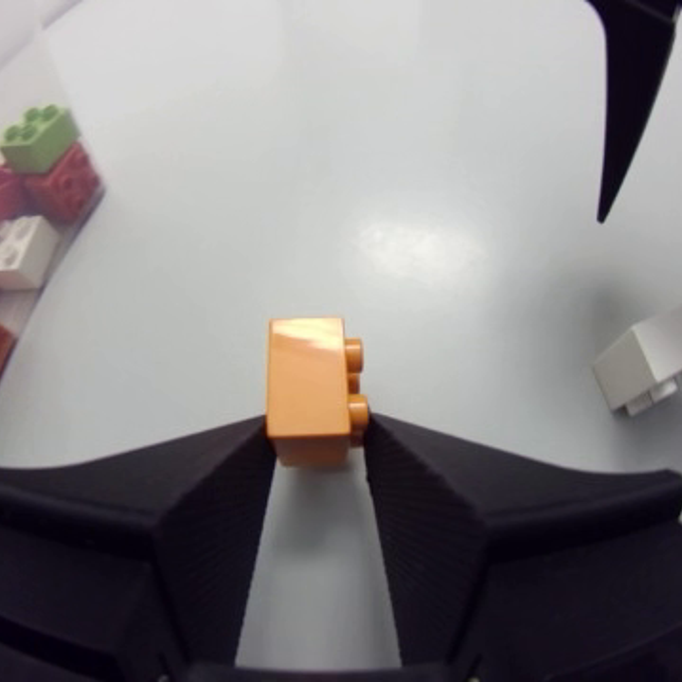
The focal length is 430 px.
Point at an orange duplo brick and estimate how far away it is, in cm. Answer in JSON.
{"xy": [313, 387], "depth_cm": 9.7}
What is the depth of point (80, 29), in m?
0.388
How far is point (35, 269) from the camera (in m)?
0.172
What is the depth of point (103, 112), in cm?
25.5
